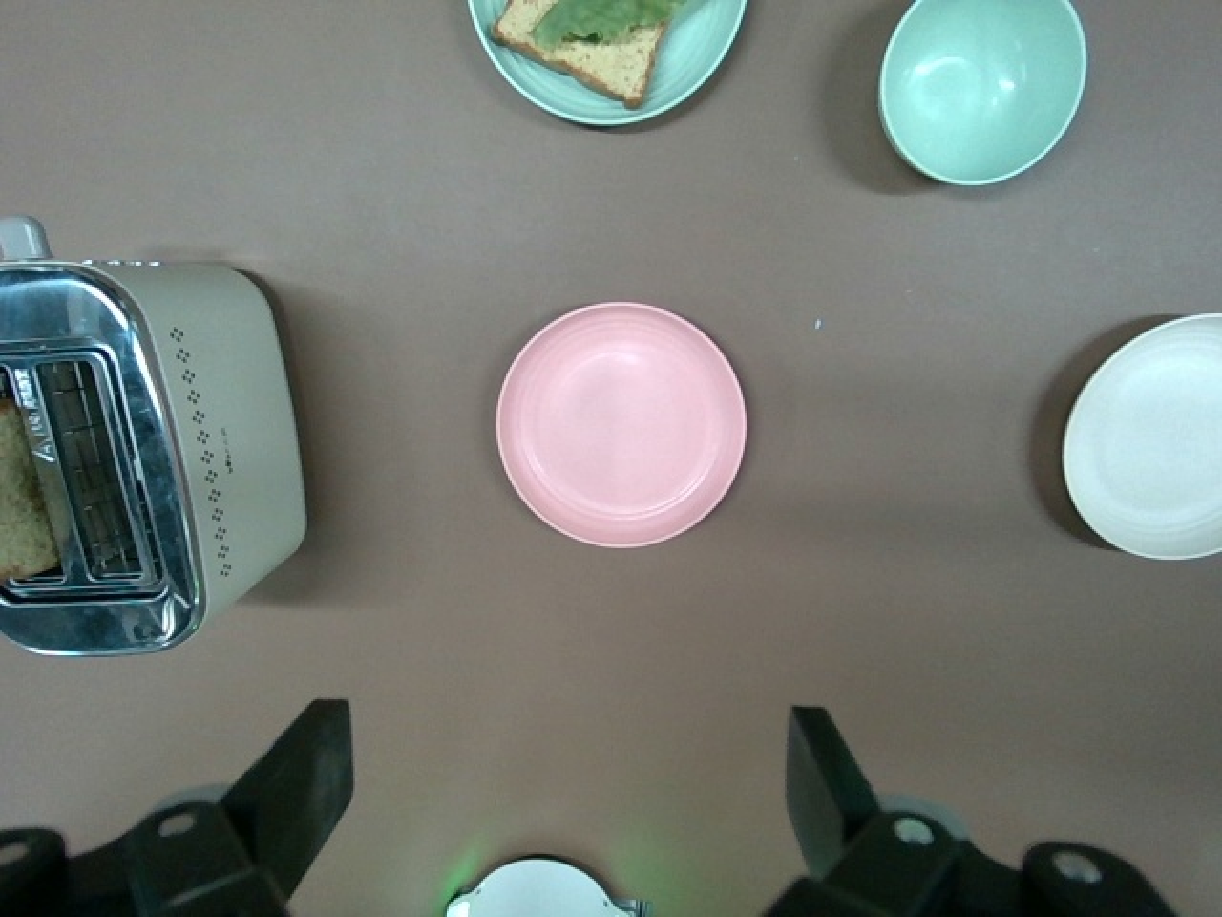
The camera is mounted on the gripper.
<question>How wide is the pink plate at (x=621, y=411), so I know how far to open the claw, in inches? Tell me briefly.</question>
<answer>The pink plate at (x=621, y=411) measures 7.9 inches across.</answer>
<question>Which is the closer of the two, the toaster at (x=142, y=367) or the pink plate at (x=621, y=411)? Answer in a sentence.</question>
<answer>In the comparison between the toaster at (x=142, y=367) and the pink plate at (x=621, y=411), the closer to the camera is the toaster.</answer>
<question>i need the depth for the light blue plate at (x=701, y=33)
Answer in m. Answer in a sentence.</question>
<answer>The light blue plate at (x=701, y=33) lies at roughly 0.532 meters from the camera.</answer>
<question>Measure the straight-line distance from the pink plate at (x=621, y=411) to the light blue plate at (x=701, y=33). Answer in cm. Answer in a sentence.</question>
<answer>From the pink plate at (x=621, y=411) to the light blue plate at (x=701, y=33) it is 28.5 centimeters.</answer>
